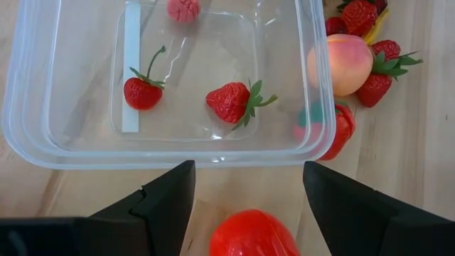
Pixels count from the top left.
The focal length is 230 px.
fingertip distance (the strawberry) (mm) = 75
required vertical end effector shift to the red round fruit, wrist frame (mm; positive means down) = 51
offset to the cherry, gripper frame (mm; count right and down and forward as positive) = -73, -23, 69
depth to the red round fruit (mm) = 138
